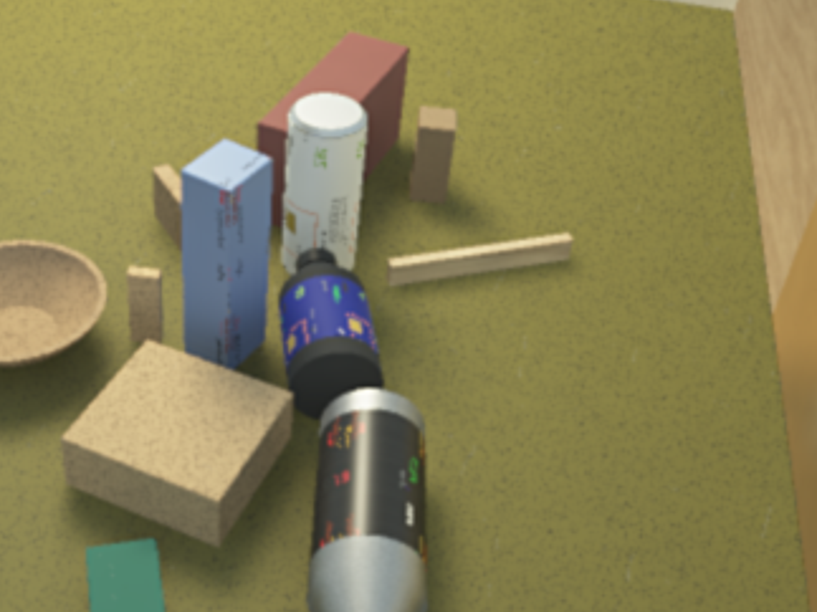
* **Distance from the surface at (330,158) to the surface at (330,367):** 148 millimeters
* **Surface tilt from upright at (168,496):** 1 degree
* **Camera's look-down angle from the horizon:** 40 degrees
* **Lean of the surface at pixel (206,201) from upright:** 0 degrees
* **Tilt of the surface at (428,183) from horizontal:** 90 degrees
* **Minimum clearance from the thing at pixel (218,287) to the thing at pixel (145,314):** 18 millimeters
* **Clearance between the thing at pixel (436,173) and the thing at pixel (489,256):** 80 millimeters
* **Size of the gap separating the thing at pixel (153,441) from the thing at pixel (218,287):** 30 millimeters
